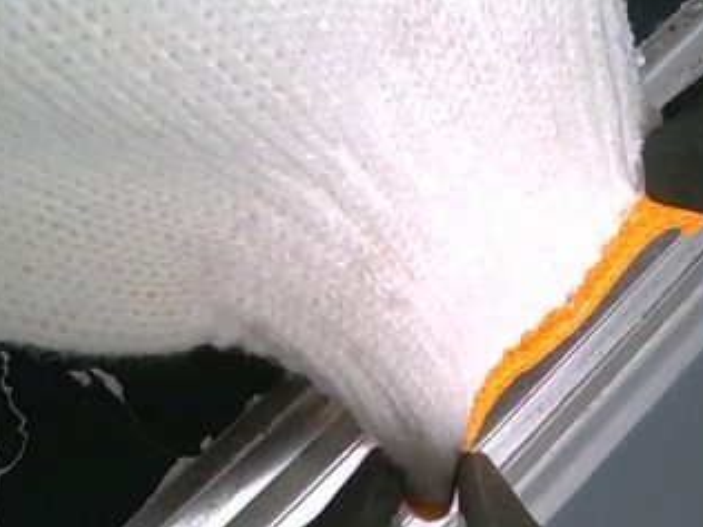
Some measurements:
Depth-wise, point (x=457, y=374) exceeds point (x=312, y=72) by 3 cm.
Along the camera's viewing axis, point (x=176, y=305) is 11 cm out.
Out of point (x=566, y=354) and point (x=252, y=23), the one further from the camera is point (x=566, y=354).
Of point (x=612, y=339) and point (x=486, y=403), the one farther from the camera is point (x=612, y=339).
